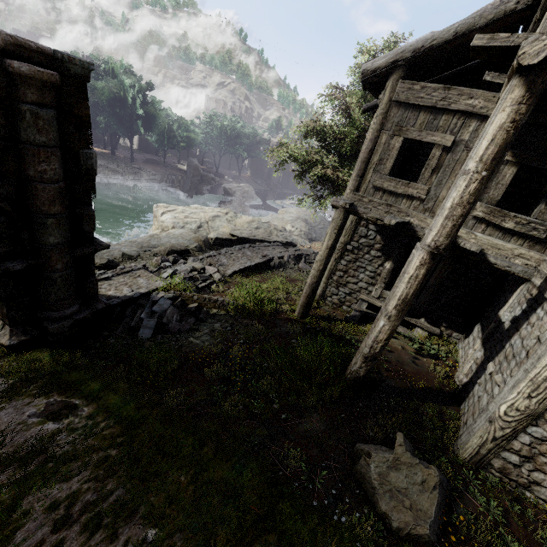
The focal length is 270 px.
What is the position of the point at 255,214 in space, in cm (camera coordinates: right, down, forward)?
(-294, -936, 4372)

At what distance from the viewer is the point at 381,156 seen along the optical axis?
7.06m

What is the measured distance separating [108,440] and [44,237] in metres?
4.11

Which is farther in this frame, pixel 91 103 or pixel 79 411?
pixel 91 103

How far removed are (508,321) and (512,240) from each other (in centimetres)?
177

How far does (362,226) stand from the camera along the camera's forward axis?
9.84 m

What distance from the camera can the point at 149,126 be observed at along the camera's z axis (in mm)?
41000

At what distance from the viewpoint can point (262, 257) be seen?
1534 cm

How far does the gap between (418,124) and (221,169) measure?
68.3 meters

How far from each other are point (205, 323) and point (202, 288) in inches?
102

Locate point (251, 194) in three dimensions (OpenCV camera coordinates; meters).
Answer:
(-3.90, -14.15, 48.94)

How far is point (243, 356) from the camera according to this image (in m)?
6.95

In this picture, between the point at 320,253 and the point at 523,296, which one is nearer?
the point at 523,296

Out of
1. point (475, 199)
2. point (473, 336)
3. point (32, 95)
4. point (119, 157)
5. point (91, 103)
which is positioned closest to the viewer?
point (475, 199)

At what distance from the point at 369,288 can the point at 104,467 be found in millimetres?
8952

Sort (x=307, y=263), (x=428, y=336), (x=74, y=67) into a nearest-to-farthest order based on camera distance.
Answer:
(x=74, y=67)
(x=428, y=336)
(x=307, y=263)

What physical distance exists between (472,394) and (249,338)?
5.42m

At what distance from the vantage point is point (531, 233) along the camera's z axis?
5.70 m

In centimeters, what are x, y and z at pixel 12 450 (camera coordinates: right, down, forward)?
(-365, 248, 382)

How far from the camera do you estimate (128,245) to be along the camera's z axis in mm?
14523

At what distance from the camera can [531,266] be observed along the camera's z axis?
19.1 ft

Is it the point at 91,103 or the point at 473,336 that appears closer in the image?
the point at 473,336

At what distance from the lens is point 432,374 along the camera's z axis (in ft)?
23.9
